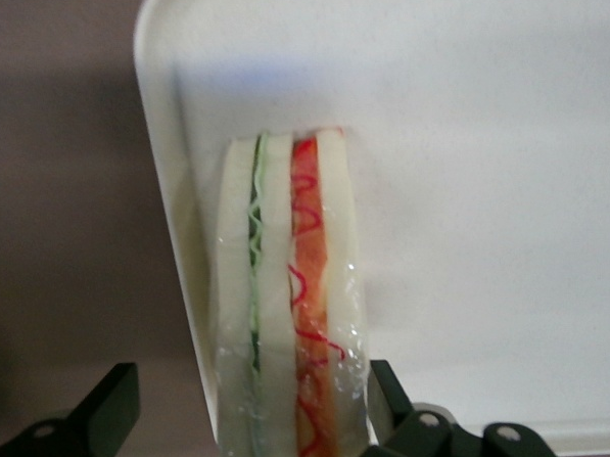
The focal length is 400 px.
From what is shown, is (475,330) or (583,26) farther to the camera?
(475,330)

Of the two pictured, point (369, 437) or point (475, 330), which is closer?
point (369, 437)

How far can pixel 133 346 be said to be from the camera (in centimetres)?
21.6

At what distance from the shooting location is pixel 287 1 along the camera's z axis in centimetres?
14.4

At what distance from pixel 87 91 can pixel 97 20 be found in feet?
0.09

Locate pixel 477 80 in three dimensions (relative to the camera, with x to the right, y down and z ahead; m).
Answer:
(0.069, -0.059, 0.158)

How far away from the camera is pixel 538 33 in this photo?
0.15 m

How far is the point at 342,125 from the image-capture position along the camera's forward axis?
0.16 meters

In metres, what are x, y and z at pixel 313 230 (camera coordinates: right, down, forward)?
(0.003, 0.001, 0.139)

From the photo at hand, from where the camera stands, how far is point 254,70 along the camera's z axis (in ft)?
0.50

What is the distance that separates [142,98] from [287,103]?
0.06 metres

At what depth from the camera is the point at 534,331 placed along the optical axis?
21.6 cm

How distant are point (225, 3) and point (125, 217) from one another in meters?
0.10

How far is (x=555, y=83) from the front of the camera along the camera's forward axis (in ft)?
0.52

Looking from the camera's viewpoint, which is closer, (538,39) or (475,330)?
(538,39)

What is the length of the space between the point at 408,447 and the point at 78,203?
0.545 ft

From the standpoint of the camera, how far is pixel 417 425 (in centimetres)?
10.3

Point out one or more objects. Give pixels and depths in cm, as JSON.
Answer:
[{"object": "sandwich", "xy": [286, 314], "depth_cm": 13.1}]
